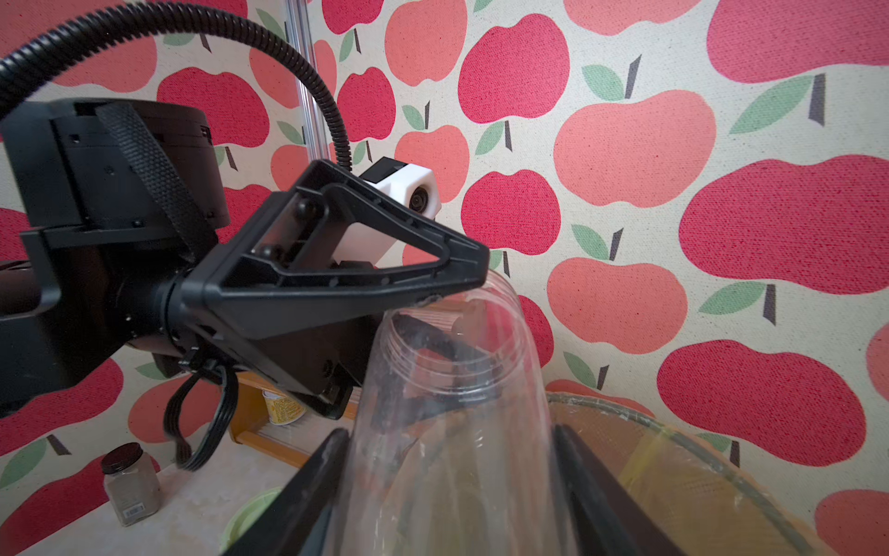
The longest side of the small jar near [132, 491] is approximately 11.4 cm.
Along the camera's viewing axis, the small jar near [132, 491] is 47.3 cm out.
